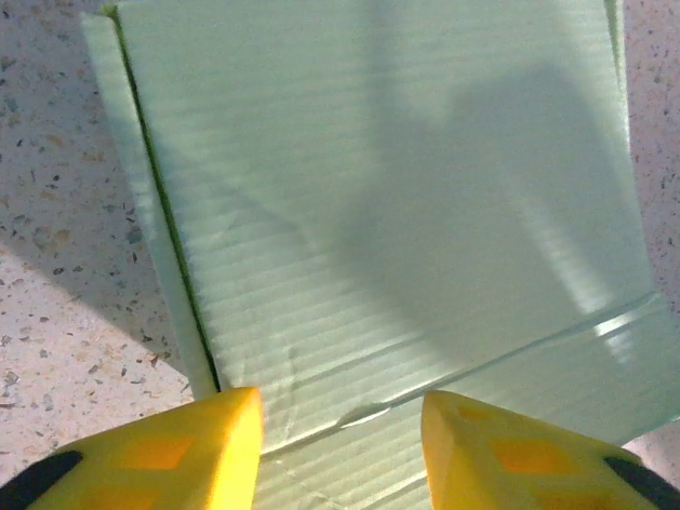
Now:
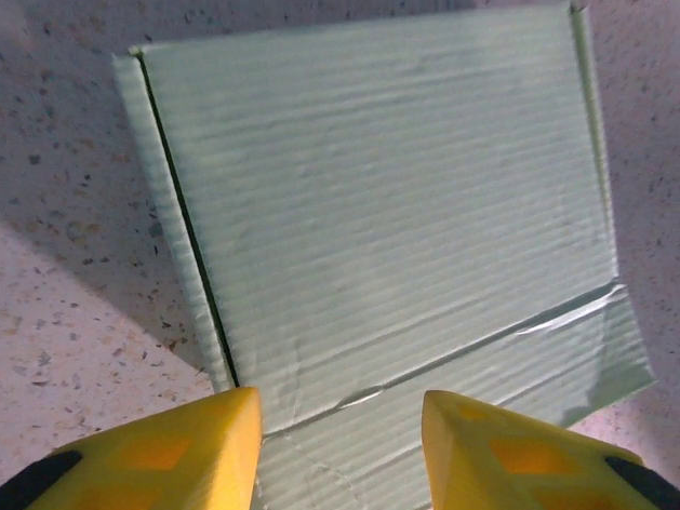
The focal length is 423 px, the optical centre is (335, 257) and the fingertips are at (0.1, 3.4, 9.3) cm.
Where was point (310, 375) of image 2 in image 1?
[306, 390]
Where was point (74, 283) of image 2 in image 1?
[43, 295]
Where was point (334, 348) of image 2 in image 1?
[334, 360]
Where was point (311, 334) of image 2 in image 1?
[308, 343]
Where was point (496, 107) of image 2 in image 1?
[520, 91]
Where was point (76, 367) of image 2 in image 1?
[47, 387]
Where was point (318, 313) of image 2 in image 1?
[316, 319]
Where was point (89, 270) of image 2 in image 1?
[60, 280]
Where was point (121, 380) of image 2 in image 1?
[98, 400]
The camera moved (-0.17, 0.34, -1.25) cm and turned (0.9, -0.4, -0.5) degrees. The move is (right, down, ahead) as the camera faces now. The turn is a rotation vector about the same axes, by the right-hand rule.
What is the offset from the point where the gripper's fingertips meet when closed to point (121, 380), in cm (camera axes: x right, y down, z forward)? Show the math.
Same point in image 1: (98, 400)
Lens distortion: small
With the camera's turn undone = (98, 400) rotated by (-0.9, 0.4, 0.5) degrees = (99, 405)
Parallax in y = 405 − 380 = 25 px
Pixels from centre = 405 − 257 = 148 px
Depth = (focal length × move down − pixels from centre × move ahead) / parallax = (423 × 0.34 − 148 × (-1.25)) / 25 = (143.82 − (-185)) / 25 = 328.82 / 25 = 13.2 cm
Right of the camera = (x − centre x) × depth / focal length = (121 − 335) × 13.2 / 423 = -6.7 cm
Down from the camera = (y − centre y) × depth / focal length = (380 − 257) × 13.2 / 423 = 3.8 cm
Offset = (right, down, depth) − fingertips = (-6.7, 3.8, 13.2) − (0.1, 3.4, 9.3) = (-6.8, 0.4, 3.9) cm
Between the fingers? no
